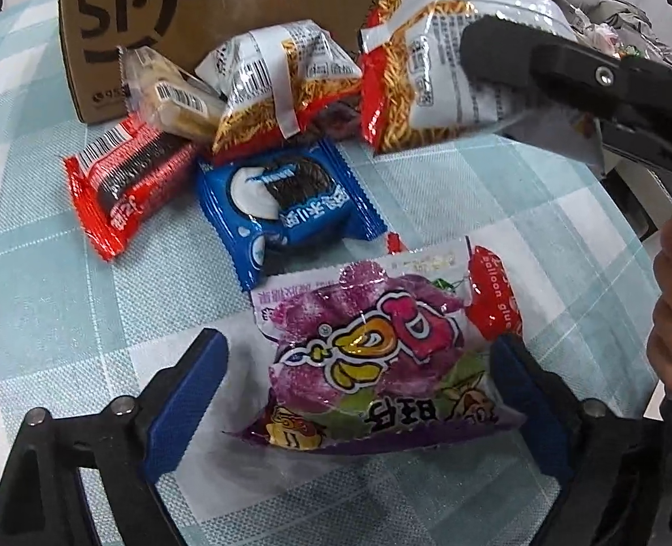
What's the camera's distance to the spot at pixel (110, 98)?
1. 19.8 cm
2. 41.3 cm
1
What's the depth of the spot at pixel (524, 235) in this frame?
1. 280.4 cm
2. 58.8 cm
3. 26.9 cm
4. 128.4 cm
3
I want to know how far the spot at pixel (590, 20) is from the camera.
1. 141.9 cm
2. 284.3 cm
1
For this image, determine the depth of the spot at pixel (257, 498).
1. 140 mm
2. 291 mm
1
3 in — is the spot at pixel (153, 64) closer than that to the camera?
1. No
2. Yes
1
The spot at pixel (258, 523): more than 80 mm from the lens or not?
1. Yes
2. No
1
